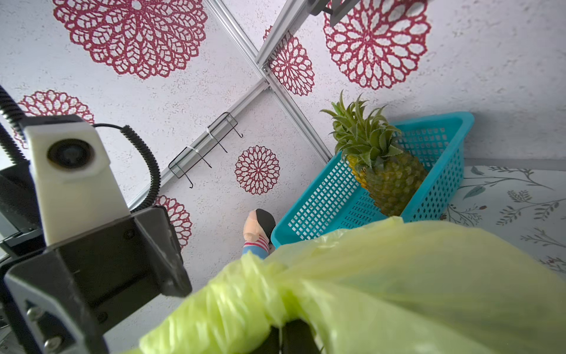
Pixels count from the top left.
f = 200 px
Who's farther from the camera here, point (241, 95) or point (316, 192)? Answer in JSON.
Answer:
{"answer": "point (241, 95)"}
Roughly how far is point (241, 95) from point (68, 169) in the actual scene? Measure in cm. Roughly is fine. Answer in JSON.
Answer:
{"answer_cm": 62}
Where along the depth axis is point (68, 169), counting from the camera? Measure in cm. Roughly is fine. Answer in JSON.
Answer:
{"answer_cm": 13}
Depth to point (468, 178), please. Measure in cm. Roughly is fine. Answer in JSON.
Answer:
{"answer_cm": 35}
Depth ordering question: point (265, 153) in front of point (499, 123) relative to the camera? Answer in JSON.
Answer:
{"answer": false}
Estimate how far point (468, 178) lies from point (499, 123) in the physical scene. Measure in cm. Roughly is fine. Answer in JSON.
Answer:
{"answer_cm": 9}
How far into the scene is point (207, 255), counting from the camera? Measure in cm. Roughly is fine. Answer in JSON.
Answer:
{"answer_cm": 69}
